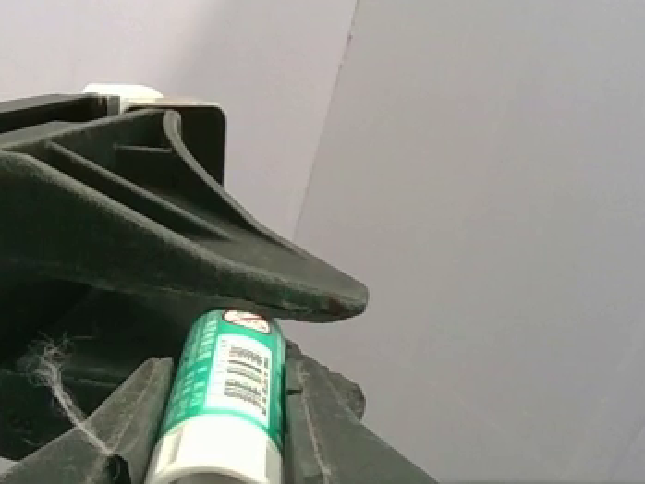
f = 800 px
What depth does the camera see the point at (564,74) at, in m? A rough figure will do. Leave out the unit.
0.69
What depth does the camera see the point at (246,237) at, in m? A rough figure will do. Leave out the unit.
0.17
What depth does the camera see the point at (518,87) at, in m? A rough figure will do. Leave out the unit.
0.72
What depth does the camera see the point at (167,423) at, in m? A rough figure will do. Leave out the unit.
0.12
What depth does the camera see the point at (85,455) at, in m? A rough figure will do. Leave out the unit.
0.09
